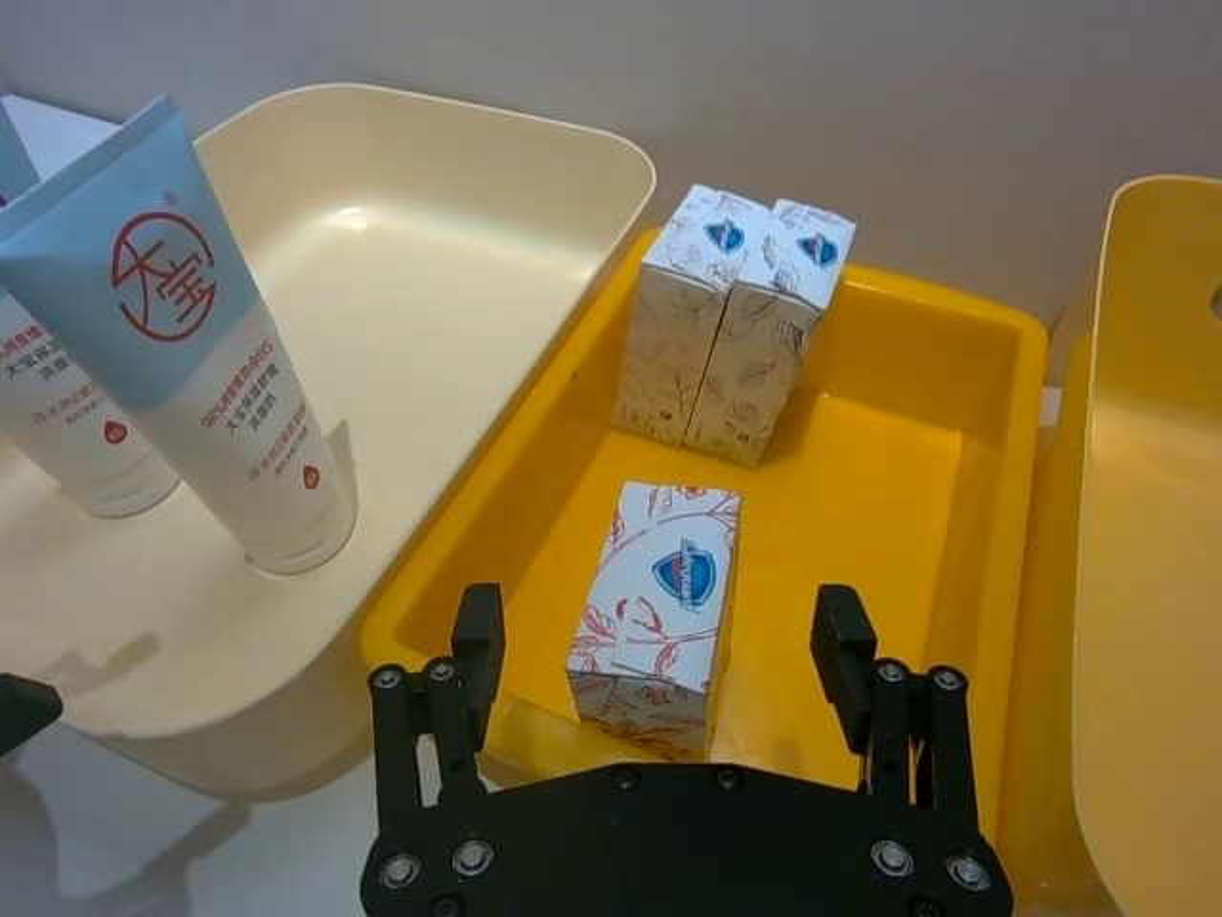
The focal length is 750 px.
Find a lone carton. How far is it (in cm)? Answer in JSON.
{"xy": [659, 593], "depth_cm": 19.2}
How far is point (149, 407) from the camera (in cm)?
22.8
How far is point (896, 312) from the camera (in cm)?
32.8
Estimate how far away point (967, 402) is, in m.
0.344
